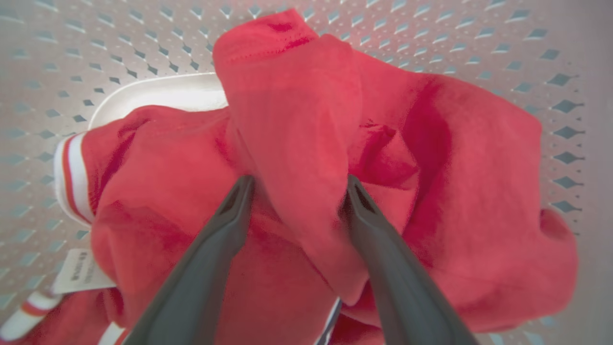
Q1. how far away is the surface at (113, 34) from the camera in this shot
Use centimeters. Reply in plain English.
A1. The surface at (113, 34) lies at roughly 10.0 centimeters from the camera.

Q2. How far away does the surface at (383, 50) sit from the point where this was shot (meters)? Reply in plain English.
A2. From the viewpoint of this photo, the surface at (383, 50) is 0.138 meters away.

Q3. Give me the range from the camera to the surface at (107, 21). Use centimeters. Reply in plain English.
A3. The surface at (107, 21) is at a depth of 9.2 centimeters.

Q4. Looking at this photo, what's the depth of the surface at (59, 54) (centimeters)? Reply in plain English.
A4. The surface at (59, 54) appears at a camera distance of 9.8 centimeters.

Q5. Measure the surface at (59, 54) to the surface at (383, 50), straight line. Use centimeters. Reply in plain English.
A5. Between the surface at (59, 54) and the surface at (383, 50), the distance is 16.3 centimeters.

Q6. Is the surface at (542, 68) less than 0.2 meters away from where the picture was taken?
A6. Yes

